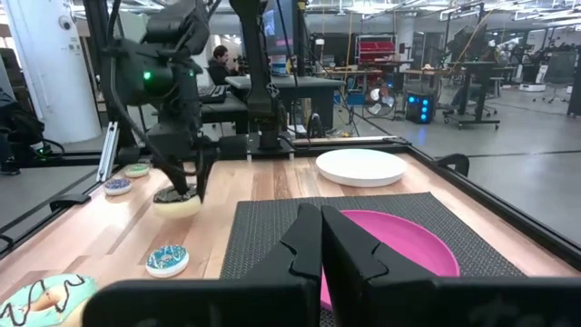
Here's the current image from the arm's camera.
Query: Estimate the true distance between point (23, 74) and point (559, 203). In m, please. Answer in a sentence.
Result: The real-world distance between point (23, 74) and point (559, 203) is approximately 4.43 meters.
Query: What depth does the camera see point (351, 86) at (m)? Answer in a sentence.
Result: The distance between the lens and point (351, 86) is 3.69 meters.
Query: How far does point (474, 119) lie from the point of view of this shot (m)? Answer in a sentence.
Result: In this image, the depth of point (474, 119) is roughly 3.84 meters.
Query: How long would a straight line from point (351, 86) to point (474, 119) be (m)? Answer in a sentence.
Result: The segment joining point (351, 86) and point (474, 119) has a length of 1.68 meters.
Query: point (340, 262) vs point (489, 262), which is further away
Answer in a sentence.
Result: In terms of distance to the camera, between point (340, 262) and point (489, 262) the larger belongs to point (489, 262).
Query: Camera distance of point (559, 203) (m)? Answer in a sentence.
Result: The estimated depth of point (559, 203) from the camera is 2.08 meters.
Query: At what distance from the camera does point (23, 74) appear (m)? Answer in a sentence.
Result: The range from the camera to point (23, 74) is 2.59 meters.
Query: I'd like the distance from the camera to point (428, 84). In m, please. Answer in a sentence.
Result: The depth at point (428, 84) is 3.84 meters.
